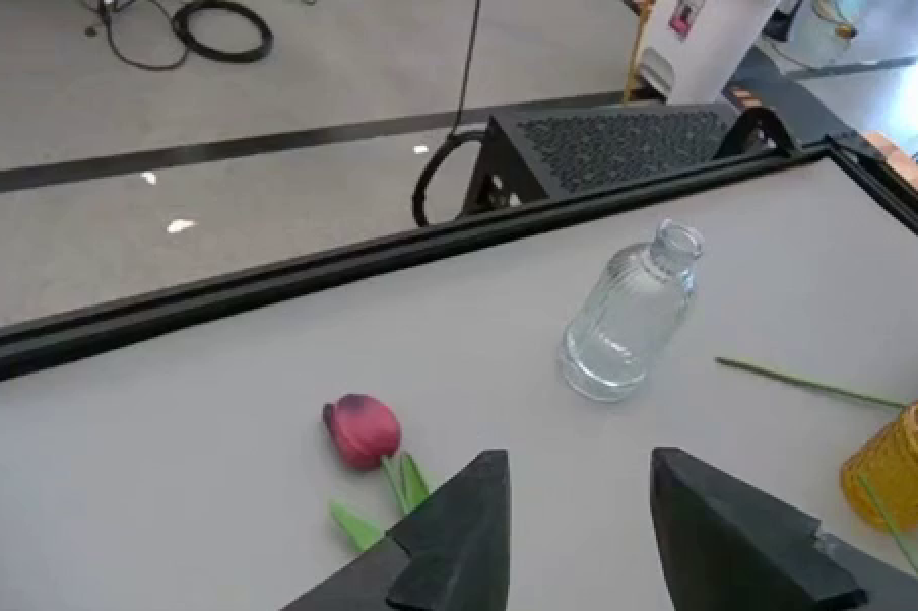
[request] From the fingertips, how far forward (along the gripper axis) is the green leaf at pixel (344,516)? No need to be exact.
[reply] 20cm more.
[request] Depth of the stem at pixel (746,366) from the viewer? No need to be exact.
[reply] 52cm or so.
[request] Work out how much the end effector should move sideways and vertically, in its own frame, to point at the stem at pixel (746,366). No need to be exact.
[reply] Move 17cm to the right and 12cm down.
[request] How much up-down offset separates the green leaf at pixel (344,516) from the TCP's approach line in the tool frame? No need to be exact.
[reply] Nudge it 13cm down.
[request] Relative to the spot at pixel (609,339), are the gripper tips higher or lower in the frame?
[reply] In the frame, the gripper tips appear lower than the spot at pixel (609,339).
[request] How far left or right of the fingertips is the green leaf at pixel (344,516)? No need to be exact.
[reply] Approximately 10cm to the left.
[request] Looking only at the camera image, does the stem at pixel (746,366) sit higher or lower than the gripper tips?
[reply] The stem at pixel (746,366) is higher in the camera image.
